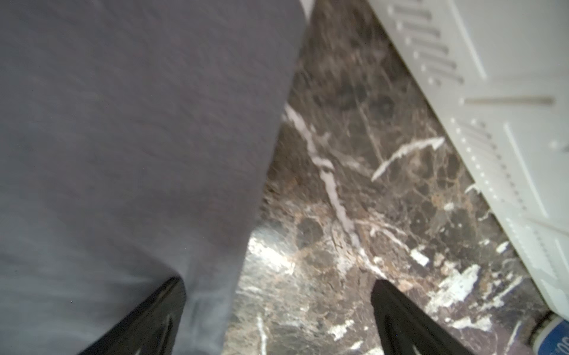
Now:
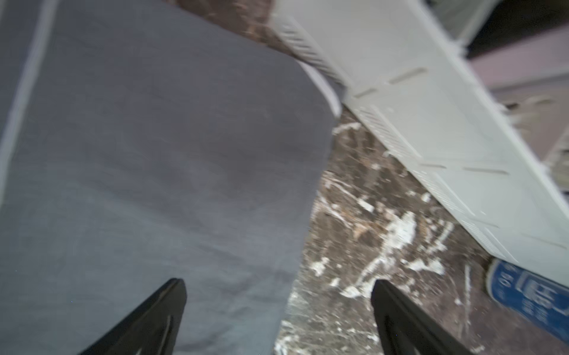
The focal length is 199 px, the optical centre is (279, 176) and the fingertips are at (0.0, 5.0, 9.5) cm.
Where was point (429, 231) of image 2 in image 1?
[490, 287]
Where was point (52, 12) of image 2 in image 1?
out of view
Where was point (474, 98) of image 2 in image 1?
out of view
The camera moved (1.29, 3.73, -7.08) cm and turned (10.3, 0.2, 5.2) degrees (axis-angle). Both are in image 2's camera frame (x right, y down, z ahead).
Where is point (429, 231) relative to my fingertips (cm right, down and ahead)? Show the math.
In image 1: (490, 287)
Lens distortion: small
With the camera's turn undone = (490, 287) rotated by (-10.3, -0.2, -5.2) degrees = (526, 316)
Parallax in x = 526 − 429 = 97 px
Pixels from centre = 526 − 279 = 247 px
Depth = (focal length × move right − pixels from centre × move ahead) ÷ parallax = (199 × 1.29 − 247 × (-7.08)) ÷ 97 = (256.71 − (-1748.76)) ÷ 97 = 2005.47 ÷ 97 = 20.7 cm
Right of the camera ≈ 15.7 cm
Down from the camera ≈ 5.3 cm
From the fingertips = (right, down, depth) − fingertips = (15.7, 5.3, 20.7) − (0.0, 5.0, 9.5) = (15.7, 0.3, 11.2) cm
Would the fingertips close on that exact spot? no
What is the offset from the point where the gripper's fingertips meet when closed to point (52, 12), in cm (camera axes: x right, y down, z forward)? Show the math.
In image 1: out of view, so can't triangulate
Depth by eye ≈ 12.0 cm
Right of the camera ≈ -13.7 cm
Down from the camera ≈ -9.3 cm
From the fingertips = (right, down, depth) − fingertips = (-13.7, -9.3, 12.0) − (0.0, 5.0, 9.5) = (-13.7, -14.3, 2.5) cm
Would the fingertips close on that exact spot? no
